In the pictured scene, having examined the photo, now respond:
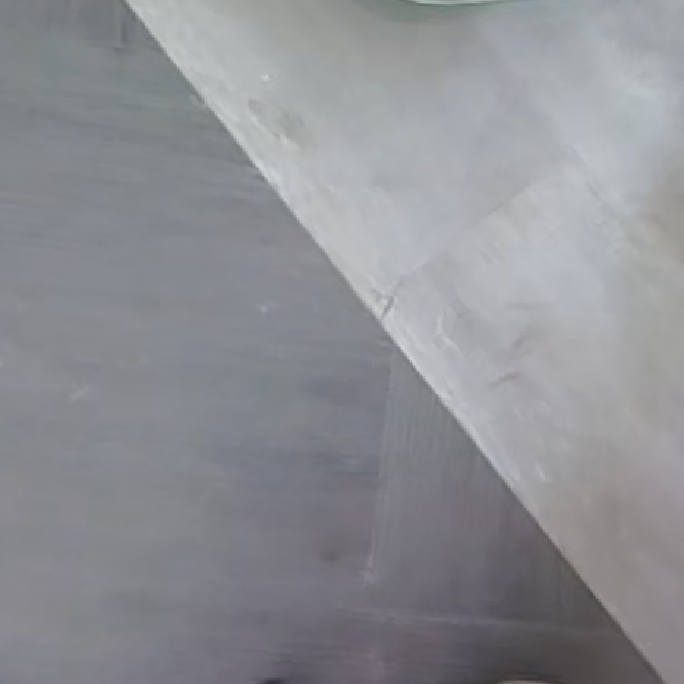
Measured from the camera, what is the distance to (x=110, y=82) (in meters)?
0.55

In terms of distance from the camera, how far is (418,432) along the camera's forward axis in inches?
21.33

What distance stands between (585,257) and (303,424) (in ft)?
0.63

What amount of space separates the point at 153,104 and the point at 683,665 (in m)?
0.45

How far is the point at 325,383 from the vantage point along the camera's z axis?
545mm

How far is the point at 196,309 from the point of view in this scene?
54.3 centimetres

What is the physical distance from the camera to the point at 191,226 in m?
0.54

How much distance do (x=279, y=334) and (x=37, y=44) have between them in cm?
21.0

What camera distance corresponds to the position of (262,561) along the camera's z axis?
1.792ft

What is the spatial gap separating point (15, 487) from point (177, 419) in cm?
8.9

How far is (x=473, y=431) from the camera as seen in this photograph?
54.0cm

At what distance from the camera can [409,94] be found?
54.6 cm

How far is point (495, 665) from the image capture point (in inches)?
20.89

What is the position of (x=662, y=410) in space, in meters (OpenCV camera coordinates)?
(0.195, 0.042, 0.546)

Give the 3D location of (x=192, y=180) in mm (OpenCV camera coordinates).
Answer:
(-82, -92, 545)

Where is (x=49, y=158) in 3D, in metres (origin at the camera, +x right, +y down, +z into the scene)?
(-0.158, -0.102, 0.539)

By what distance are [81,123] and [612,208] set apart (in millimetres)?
309

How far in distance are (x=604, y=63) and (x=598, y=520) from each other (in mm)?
277
